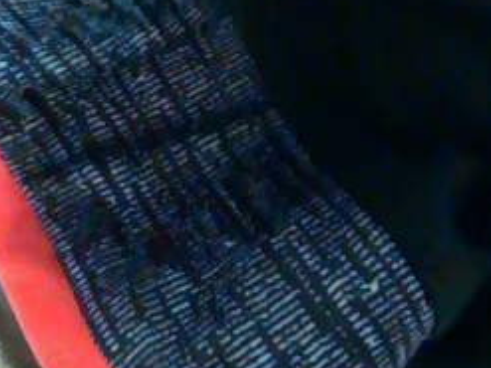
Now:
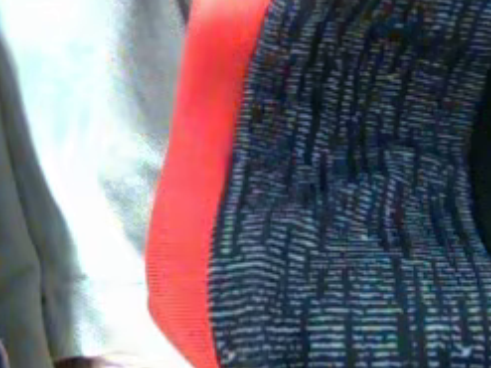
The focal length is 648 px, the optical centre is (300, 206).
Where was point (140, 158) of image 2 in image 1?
out of view
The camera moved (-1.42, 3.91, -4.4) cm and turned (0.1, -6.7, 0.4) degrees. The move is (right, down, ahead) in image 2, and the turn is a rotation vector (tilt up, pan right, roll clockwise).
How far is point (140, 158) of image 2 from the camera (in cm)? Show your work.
Match in image 1: out of view, so can't triangulate
Depth by eye ≈ 14.1 cm
